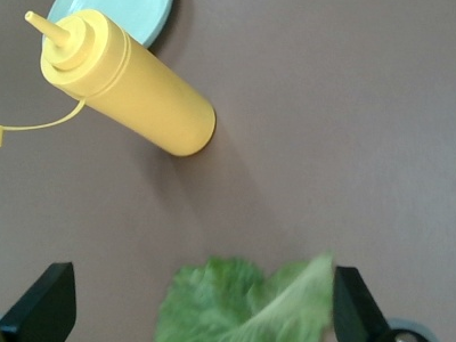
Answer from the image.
Query: If y coordinates were measured upward from the bottom edge of the photo, which of the leaf or the bottle at (91, 59) would have the smaller y?
Result: The leaf.
Query: Would a block dropped immediately to the image-right of the bottle at (91, 59) crowd the space between the bottle at (91, 59) and the leaf?
Result: Yes.
Query: To push the leaf toward the bottle at (91, 59), which side of the leaf does my hand go on, right or left, from the camera's view?
Result: Right.
